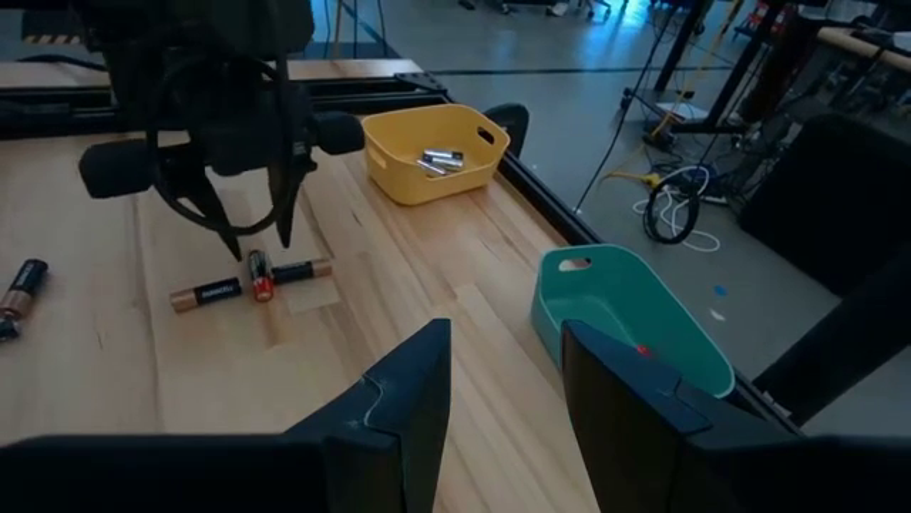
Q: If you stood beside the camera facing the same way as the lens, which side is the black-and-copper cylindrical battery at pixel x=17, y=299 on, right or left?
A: left
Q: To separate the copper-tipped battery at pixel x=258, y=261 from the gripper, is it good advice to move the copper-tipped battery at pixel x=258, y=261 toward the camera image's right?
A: no
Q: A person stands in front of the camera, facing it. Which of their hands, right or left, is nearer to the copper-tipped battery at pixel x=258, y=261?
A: right
